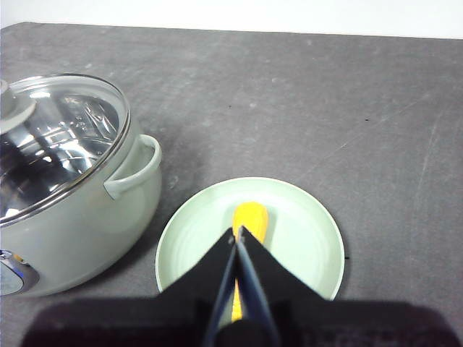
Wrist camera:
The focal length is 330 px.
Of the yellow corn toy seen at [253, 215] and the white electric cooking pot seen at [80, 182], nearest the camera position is the white electric cooking pot.
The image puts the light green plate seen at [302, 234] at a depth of 37.6 centimeters.
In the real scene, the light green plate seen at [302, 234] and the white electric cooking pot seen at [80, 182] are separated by 23.8 centimeters, point to point.
